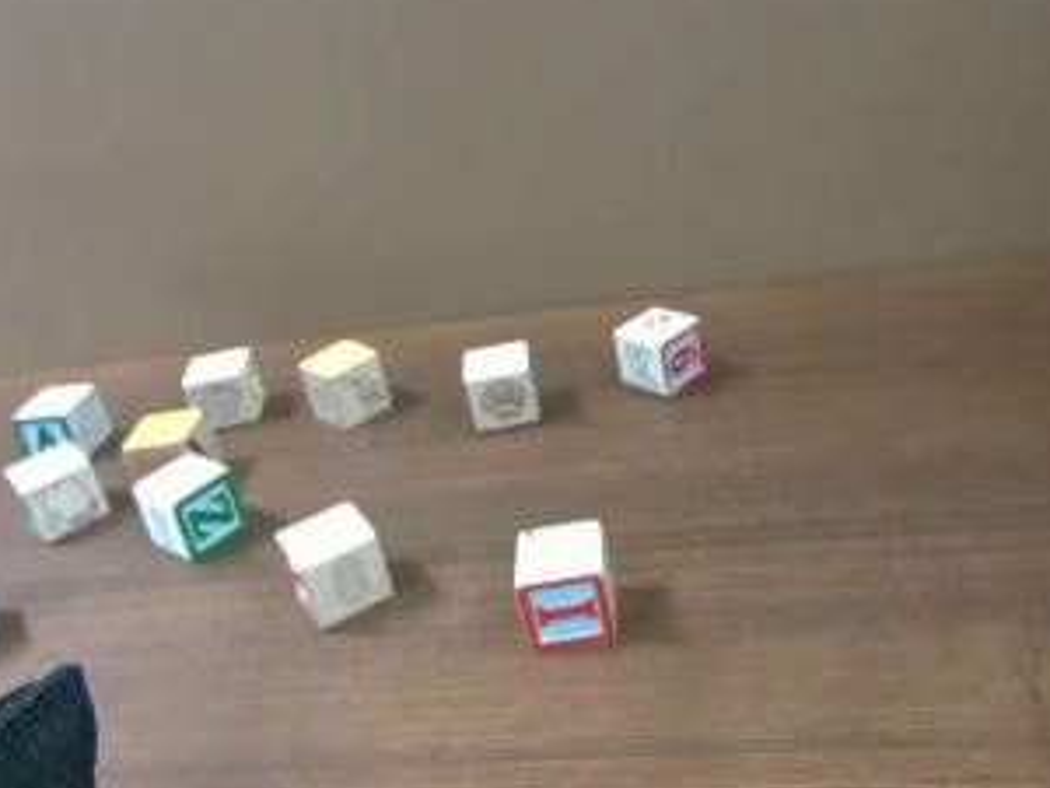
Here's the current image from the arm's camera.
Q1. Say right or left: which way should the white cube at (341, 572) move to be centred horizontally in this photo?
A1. Right.

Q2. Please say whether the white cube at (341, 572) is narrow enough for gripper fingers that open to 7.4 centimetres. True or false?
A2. True.

